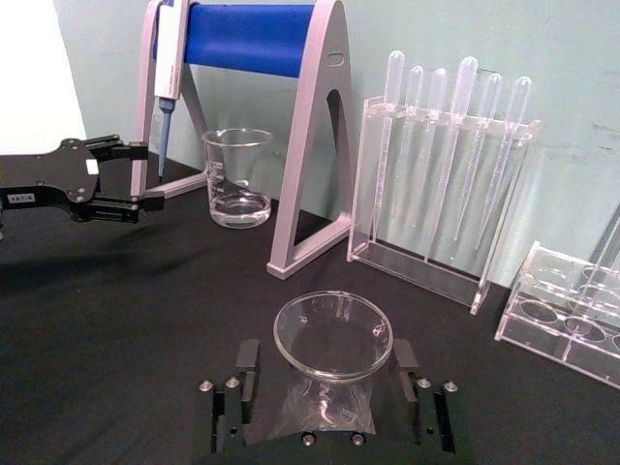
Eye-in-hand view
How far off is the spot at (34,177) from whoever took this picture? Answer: Approx. 31.5 cm
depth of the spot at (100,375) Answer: Approx. 29.9 cm
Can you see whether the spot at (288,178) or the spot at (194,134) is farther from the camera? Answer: The spot at (194,134)
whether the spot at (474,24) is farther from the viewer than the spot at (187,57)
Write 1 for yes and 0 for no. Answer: 0
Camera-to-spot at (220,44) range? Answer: Approx. 43.3 cm
